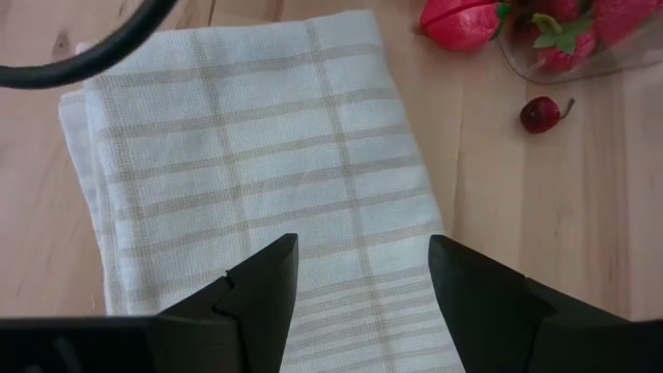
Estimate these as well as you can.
Which direction, left or right, do you sweep the strawberry at (462, 21) to get it farther from the gripper, as the camera sees it?
right

If the strawberry at (462, 21) slid straight toward the gripper, which way would it move across this image, left or right?
left

